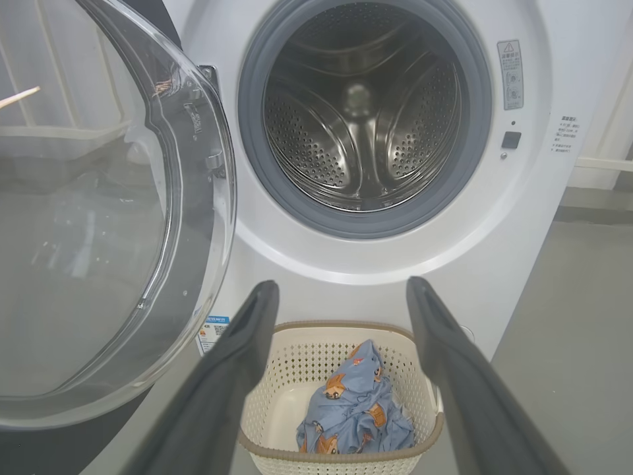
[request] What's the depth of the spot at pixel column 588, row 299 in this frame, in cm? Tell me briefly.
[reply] The spot at pixel column 588, row 299 is at a depth of 78.8 centimeters.
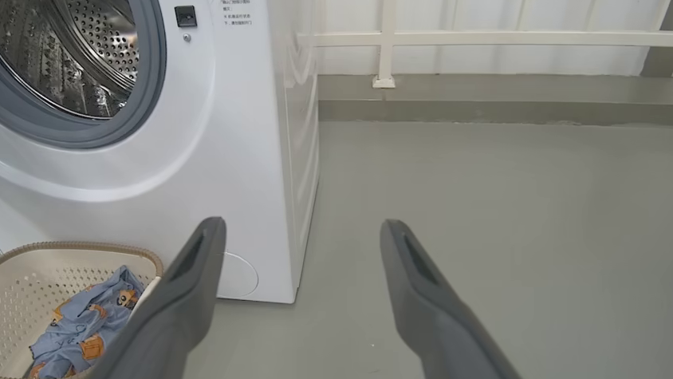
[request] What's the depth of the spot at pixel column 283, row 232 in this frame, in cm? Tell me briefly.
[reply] The spot at pixel column 283, row 232 is at a depth of 52.3 centimeters.
